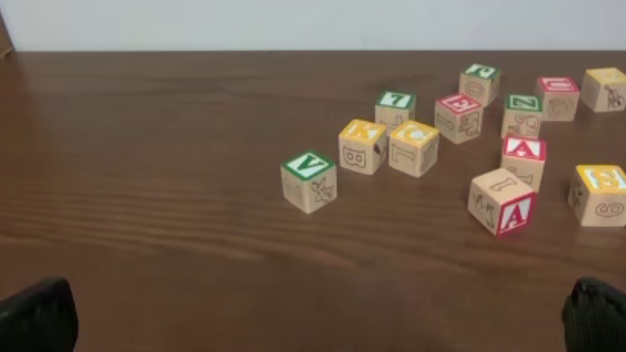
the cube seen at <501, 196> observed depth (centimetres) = 32
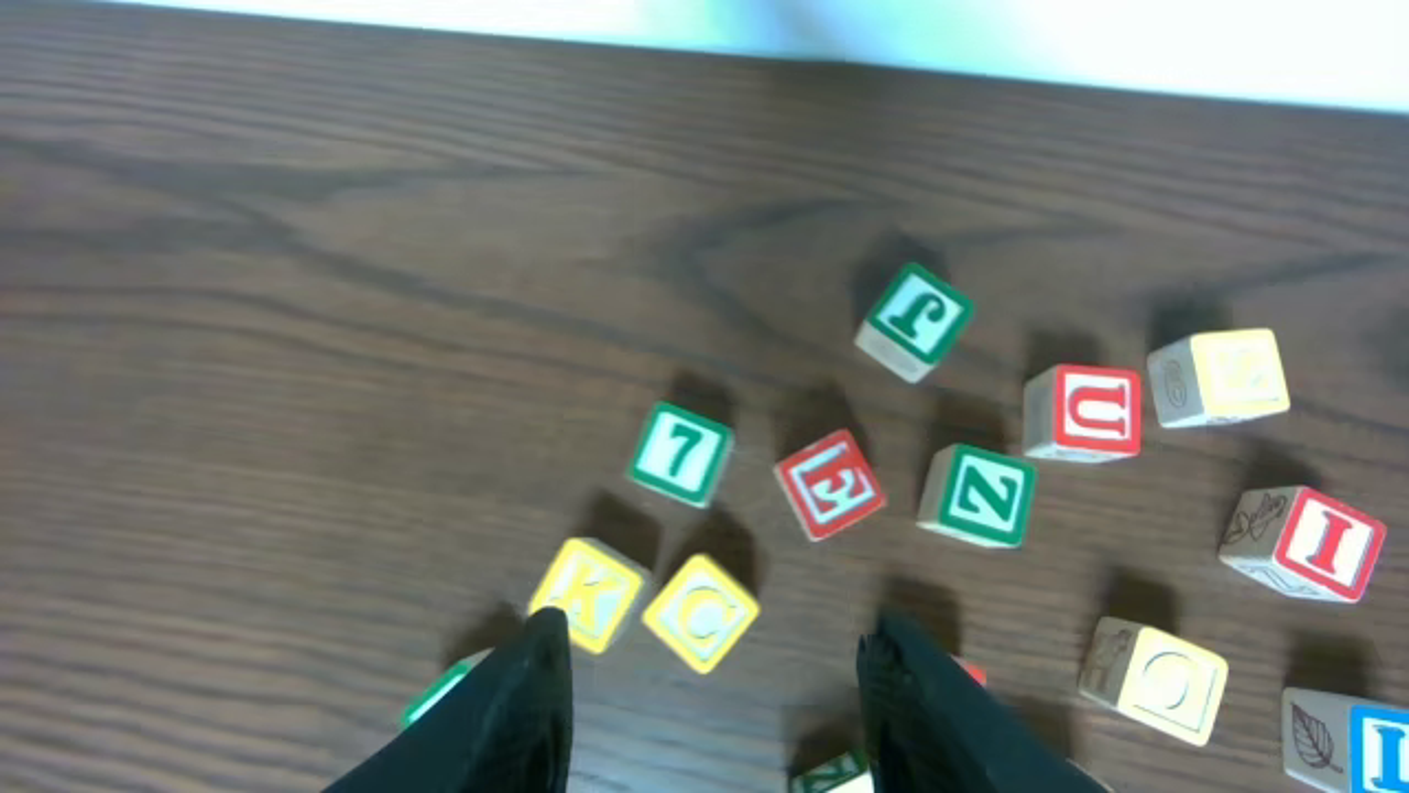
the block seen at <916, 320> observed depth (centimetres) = 26
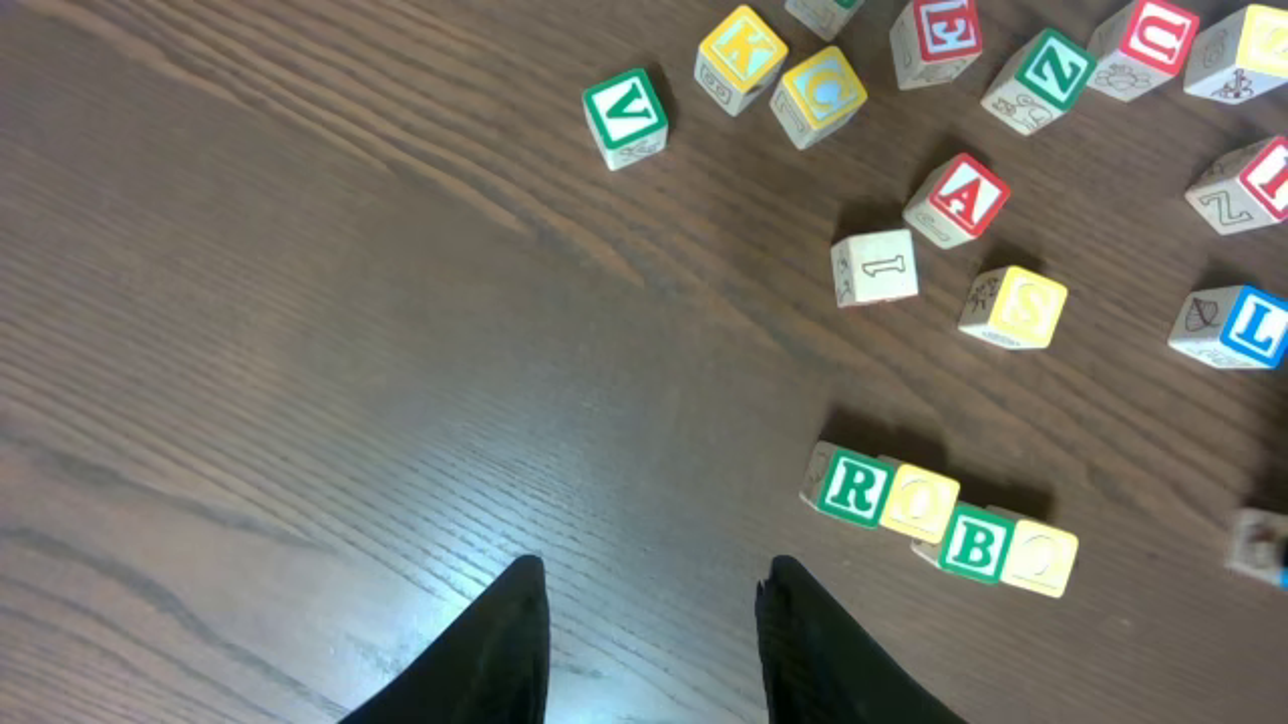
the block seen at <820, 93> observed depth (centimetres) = 29
